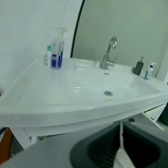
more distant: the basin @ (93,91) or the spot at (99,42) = the spot at (99,42)
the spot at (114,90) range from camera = 65.4 centimetres
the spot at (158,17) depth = 70.7 centimetres
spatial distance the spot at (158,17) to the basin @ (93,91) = 133.5 centimetres
